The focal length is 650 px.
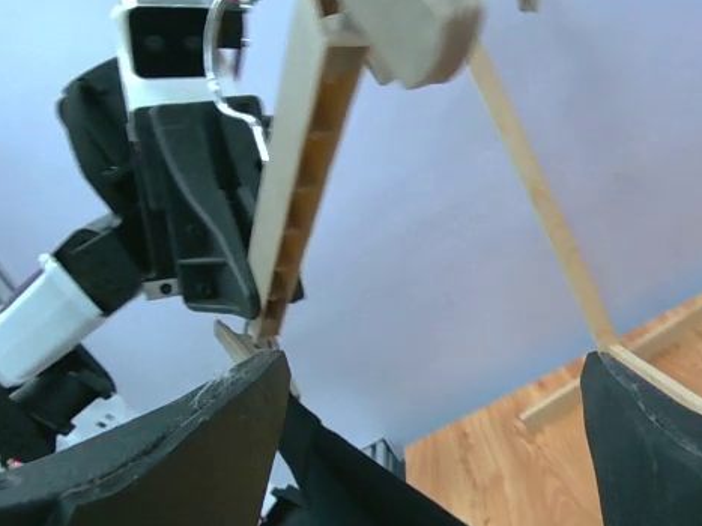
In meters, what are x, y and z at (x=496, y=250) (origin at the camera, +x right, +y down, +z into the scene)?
(0.192, -0.017, 0.827)

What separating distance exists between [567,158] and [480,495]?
0.42m

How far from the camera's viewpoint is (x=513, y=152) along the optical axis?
0.67 m

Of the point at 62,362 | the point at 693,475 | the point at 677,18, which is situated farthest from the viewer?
the point at 677,18

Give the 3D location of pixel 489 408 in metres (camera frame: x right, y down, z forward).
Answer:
(0.185, 0.193, 0.839)

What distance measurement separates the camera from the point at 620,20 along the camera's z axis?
0.74m

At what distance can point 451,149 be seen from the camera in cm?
79.6

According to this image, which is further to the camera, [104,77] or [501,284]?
[501,284]

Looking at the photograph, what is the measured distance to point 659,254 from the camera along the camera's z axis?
0.81 metres

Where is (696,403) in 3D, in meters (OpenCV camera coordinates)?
(0.347, 0.142, 0.599)

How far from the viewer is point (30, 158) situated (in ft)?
2.74

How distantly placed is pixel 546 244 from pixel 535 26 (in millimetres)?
269

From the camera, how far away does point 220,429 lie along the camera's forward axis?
11.3cm

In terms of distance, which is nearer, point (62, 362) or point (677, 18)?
point (62, 362)

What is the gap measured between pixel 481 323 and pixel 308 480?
608 millimetres

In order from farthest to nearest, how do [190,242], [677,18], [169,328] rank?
[169,328] > [677,18] > [190,242]

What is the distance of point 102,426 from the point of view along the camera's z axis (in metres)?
0.62

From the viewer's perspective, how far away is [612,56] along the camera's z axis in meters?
0.75

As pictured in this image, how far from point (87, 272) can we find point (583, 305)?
1.677 feet

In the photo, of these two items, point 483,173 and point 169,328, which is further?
point 169,328

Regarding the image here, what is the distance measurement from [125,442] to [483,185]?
0.75 m

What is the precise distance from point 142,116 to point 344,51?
0.20 m

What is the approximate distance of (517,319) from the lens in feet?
2.79
